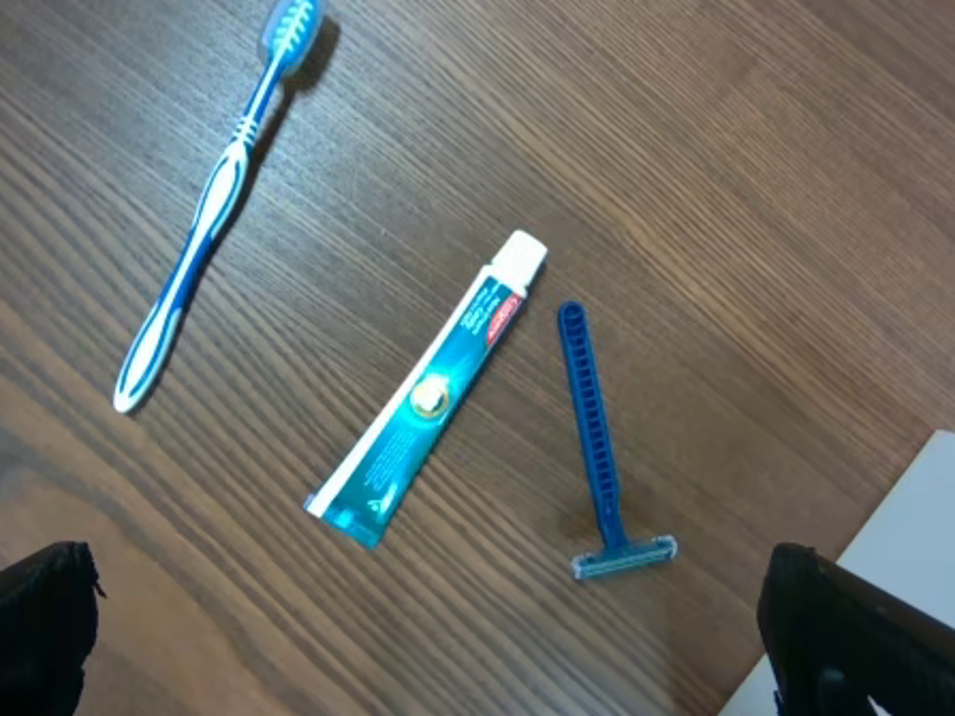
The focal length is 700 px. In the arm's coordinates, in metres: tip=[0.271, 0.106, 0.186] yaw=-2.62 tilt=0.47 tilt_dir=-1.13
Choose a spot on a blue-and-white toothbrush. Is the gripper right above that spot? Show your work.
Blue-and-white toothbrush: pixel (295, 18)
Spot straight below the gripper: (410, 421)
Error right in the picture ≈ -0.046 m
Error up in the picture ≈ 0.158 m
Picture right, in the arm's axes = (cos(yaw), sin(yaw)) = (cos(-2.62), sin(-2.62)) = (-0.867, -0.498)
Picture up, in the arm's axes = (-sin(yaw), cos(yaw)) = (0.498, -0.867)
Move = error right × picture right + error up × picture up = -0.046 × (-0.867, -0.498) + 0.158 × (0.498, -0.867) = (0.119, -0.114) m
Goal = tip + move = (0.271, 0.106) + (0.119, -0.114) = (0.390, -0.008) m
Length of the move = √(0.119² + (-0.114)²) = 0.165 m
Lined up (within 0.02 m)? 0.165 ≥ 0.02, so no
